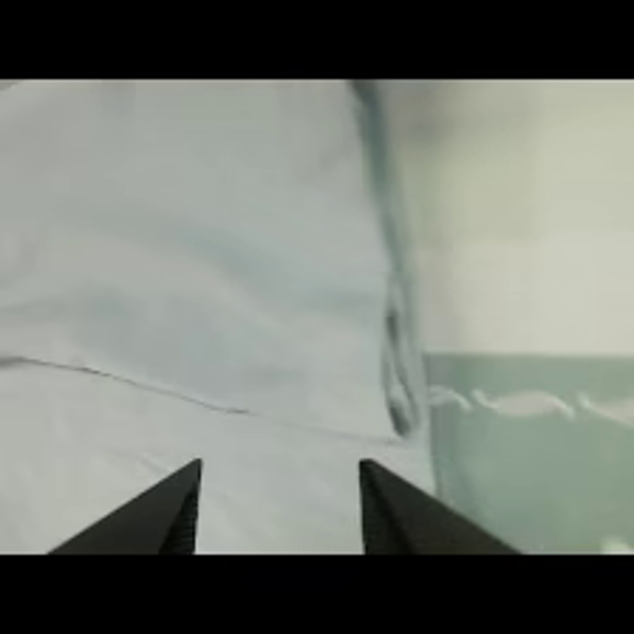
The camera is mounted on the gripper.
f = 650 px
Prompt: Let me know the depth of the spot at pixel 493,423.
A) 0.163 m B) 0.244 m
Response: B)

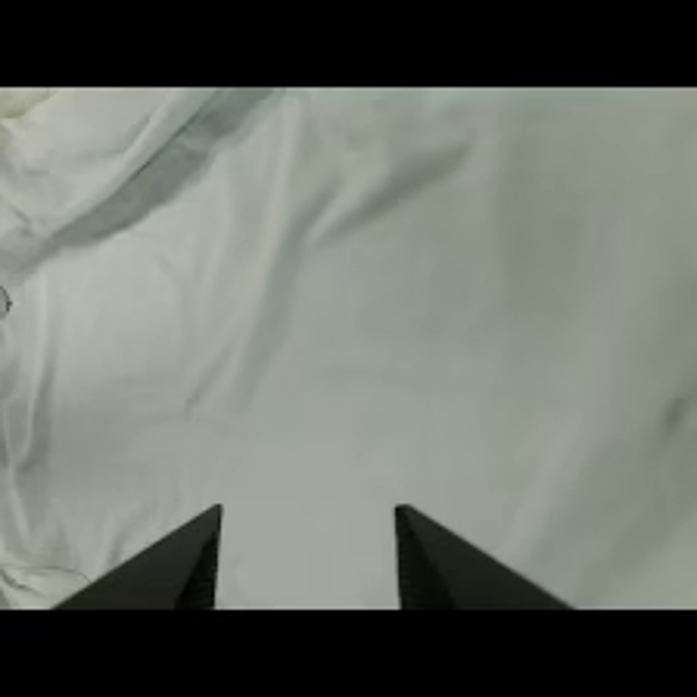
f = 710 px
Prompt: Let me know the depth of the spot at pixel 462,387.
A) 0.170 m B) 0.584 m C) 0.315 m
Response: C)

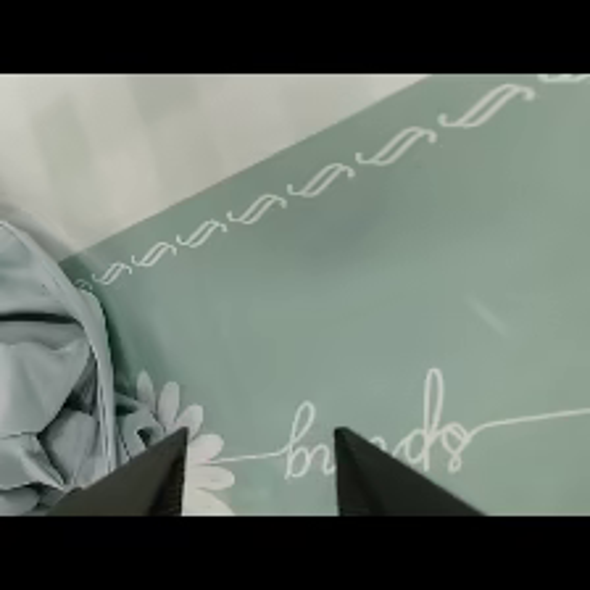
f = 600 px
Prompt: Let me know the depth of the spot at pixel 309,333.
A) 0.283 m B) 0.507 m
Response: A)

